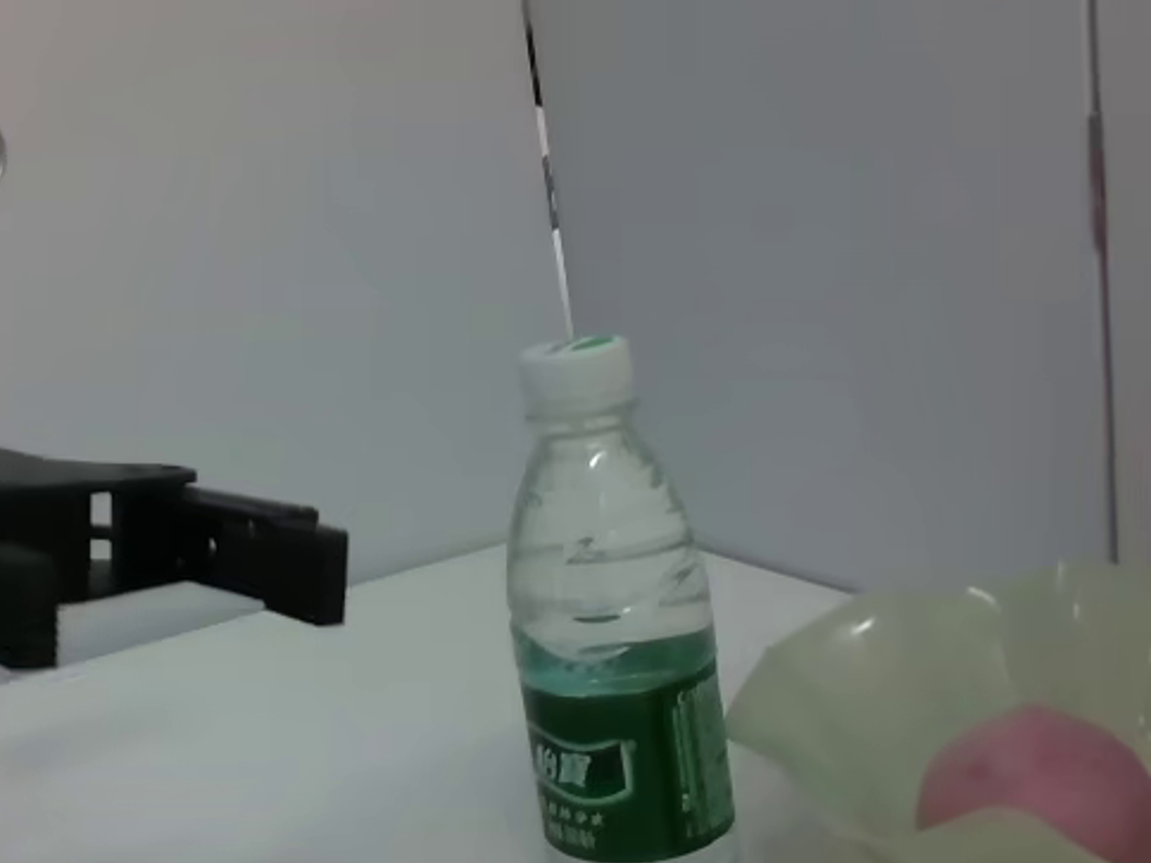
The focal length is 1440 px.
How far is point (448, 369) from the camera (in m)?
0.862
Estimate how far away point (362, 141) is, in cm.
81.2
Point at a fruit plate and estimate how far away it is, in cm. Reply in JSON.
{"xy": [852, 702], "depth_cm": 48.5}
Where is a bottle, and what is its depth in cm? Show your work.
Position in the image: (609, 600)
Opposite edges: (517, 652), (711, 630)
Size in the image = sqrt((711 - 517)^2 + (652 - 630)^2) = 195 px
Real size: about 5.5 cm
Distance from the camera = focal length * real size / size in the image = 1440 * 5.5 / 195 = 40.6 cm
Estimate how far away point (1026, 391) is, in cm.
56.5
